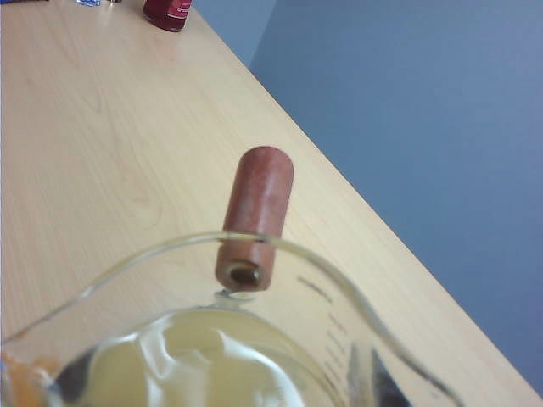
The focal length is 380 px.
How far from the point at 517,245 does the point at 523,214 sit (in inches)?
4.87

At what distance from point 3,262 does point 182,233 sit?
0.17 meters

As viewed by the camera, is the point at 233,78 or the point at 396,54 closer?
the point at 233,78

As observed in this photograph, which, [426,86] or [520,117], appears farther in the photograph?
[426,86]

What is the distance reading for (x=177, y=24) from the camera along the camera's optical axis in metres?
0.82

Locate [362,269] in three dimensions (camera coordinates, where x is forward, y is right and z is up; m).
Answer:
(0.539, 0.120, -0.093)

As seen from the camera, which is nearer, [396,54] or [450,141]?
[450,141]

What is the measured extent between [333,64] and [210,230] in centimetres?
173.6

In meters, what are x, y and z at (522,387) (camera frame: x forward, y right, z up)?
(0.511, 0.326, -0.246)

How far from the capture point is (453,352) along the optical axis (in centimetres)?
50.1

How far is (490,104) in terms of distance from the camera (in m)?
1.40

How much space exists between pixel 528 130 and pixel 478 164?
205mm

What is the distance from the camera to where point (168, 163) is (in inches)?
20.38

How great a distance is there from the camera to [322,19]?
2.03 metres

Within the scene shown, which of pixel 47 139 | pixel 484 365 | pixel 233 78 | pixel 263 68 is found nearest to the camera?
pixel 47 139

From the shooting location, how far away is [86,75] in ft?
1.90

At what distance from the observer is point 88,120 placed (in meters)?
0.51

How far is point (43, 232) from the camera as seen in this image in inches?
14.42

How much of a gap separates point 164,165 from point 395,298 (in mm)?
359

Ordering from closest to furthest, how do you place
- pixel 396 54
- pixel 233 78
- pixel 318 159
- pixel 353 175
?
1. pixel 318 159
2. pixel 233 78
3. pixel 396 54
4. pixel 353 175

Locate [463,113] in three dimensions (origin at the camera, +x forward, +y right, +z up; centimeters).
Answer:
(147.7, 71.3, 34.0)

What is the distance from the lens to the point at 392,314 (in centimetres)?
50.0

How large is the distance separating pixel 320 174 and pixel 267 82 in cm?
191.0
